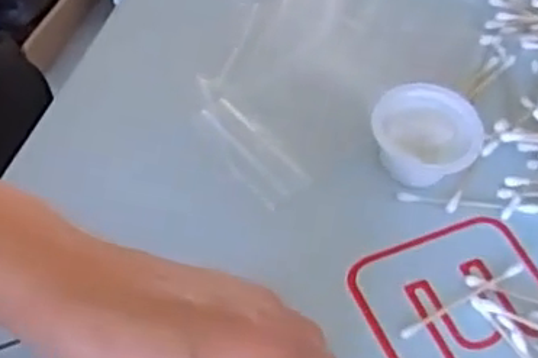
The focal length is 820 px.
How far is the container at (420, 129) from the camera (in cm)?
42.4
